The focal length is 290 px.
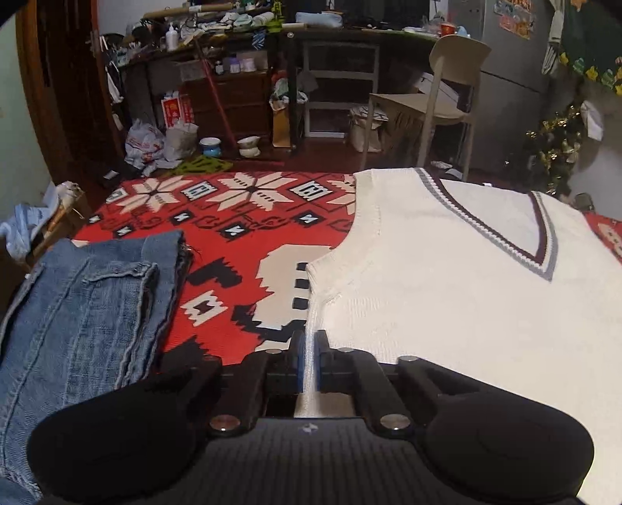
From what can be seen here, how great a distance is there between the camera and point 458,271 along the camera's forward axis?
212 millimetres

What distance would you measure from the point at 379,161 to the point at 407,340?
151.1 cm

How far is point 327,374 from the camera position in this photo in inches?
3.98

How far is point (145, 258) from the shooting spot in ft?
0.637

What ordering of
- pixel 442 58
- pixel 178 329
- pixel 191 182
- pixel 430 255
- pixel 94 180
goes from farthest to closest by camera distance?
pixel 94 180
pixel 442 58
pixel 191 182
pixel 430 255
pixel 178 329

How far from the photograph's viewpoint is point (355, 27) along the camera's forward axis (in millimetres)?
1113

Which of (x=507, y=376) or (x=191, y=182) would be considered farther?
(x=191, y=182)

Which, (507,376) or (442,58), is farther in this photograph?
(442,58)

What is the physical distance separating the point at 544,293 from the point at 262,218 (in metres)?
0.274

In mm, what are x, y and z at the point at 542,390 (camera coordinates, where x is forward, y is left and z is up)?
(134, -154, -80)

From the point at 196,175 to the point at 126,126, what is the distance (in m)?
1.842

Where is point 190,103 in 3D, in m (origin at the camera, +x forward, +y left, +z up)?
(1.464, 0.744, 1.034)

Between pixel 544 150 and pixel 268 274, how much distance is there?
1.671 meters

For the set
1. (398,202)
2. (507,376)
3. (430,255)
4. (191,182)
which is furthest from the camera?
(191,182)

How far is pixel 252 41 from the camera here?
1.185 m

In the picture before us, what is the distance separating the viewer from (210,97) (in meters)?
1.413

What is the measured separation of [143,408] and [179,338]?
0.132m

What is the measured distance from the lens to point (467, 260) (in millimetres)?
222

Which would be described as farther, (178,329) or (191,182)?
(191,182)

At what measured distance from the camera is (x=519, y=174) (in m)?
1.278

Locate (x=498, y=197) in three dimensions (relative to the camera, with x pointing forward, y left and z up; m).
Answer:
(0.307, -0.242, 0.094)

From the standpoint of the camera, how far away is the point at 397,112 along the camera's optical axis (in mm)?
1409

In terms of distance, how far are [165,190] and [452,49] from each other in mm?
980
